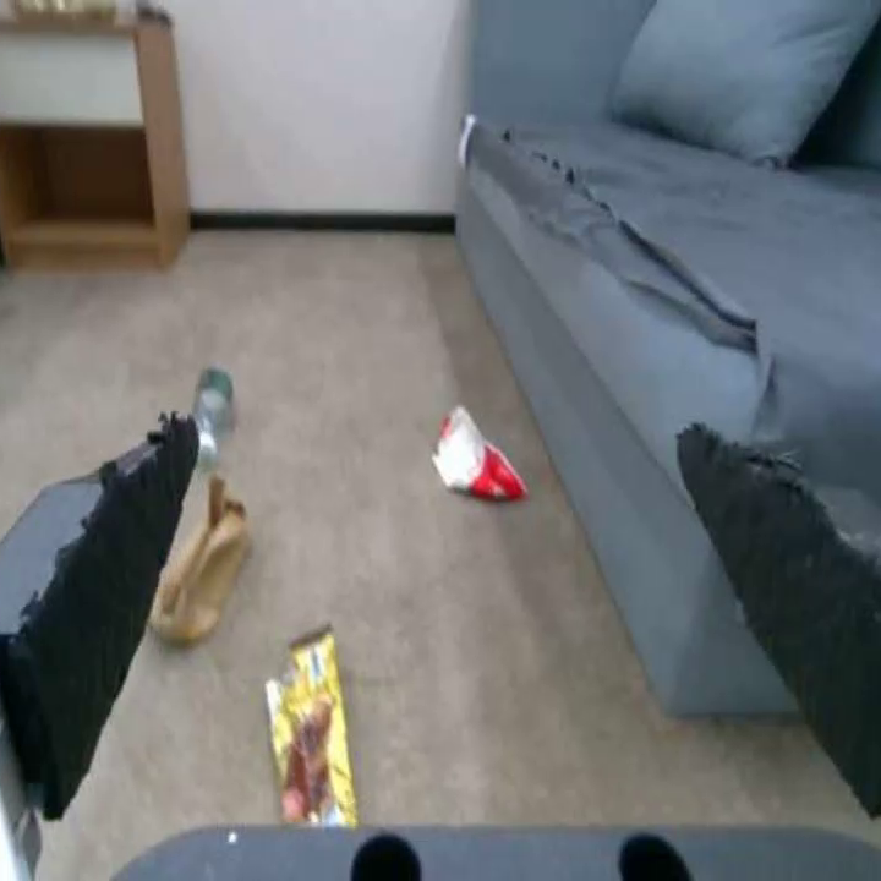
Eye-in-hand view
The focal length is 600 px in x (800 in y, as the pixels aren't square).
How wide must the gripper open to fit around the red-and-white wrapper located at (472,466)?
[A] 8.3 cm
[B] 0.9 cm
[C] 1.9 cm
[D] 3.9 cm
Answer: A
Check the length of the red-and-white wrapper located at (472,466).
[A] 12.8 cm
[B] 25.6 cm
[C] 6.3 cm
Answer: A
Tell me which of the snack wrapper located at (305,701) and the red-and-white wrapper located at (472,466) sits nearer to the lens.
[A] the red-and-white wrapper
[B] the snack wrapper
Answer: B
